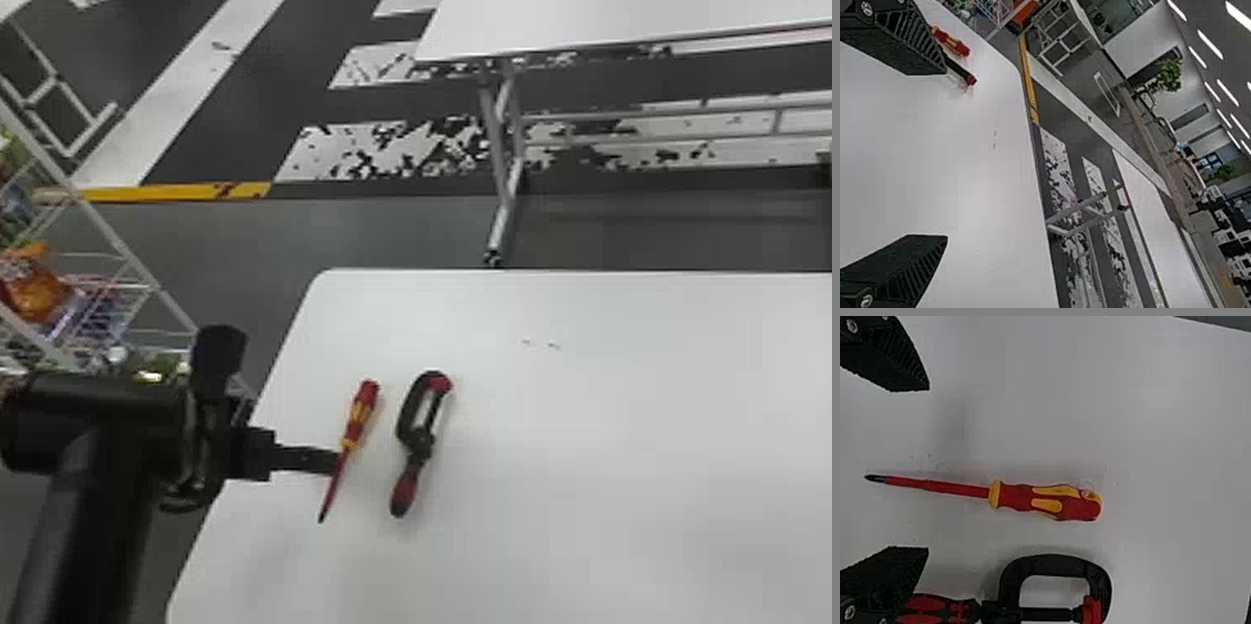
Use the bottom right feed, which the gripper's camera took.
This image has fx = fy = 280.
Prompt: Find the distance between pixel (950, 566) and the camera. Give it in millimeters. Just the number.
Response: 250

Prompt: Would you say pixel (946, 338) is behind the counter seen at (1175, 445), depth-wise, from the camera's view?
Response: No

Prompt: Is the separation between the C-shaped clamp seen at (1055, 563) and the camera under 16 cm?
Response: No

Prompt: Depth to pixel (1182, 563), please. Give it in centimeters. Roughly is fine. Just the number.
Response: 32

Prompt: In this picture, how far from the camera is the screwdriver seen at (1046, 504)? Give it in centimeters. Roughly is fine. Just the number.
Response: 24

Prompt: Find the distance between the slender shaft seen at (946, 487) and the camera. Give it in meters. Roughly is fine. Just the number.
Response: 0.23

